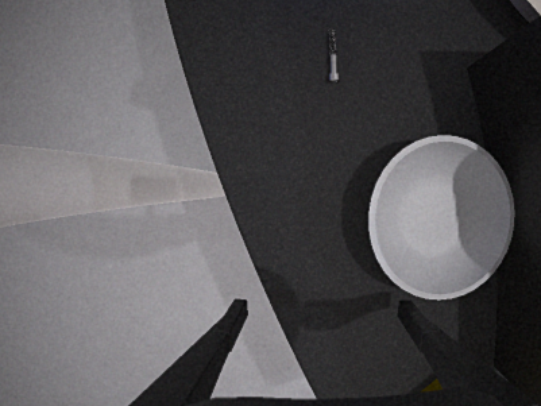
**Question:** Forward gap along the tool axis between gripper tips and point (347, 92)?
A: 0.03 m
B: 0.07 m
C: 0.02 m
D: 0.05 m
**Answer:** C

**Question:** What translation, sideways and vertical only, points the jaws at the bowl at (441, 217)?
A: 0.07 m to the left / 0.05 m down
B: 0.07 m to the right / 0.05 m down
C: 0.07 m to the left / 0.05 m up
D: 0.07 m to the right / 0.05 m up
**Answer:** D

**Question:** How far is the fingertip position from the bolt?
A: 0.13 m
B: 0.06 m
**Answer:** A

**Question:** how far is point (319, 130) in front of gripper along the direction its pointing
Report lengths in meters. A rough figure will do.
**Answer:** 0.02 m

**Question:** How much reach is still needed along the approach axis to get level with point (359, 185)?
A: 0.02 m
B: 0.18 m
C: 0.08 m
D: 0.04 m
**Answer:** A

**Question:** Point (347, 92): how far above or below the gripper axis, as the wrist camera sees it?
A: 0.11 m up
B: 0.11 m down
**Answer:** A

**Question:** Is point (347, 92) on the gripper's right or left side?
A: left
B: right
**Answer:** B

